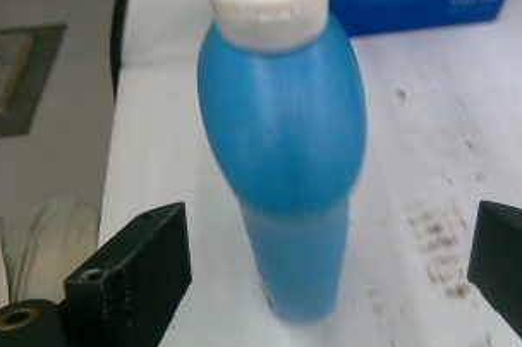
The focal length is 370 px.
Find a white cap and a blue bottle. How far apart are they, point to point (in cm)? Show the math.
White cap: at (268, 24), depth ≈ 9.4 cm
Blue bottle: at (280, 85), depth ≈ 10.0 cm
Difference in the image plane ≈ 1.3 cm
Depth difference = 10.0 - 9.4 = 0.6 cm
Distance = √(difference in the image plane² + depth difference²) = √(1.3² + 0.6²) = 1.4 cm
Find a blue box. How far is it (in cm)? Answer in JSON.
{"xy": [366, 14], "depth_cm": 35.4}
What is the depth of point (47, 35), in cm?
150.3
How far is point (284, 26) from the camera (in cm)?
9.5
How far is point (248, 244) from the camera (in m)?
0.262
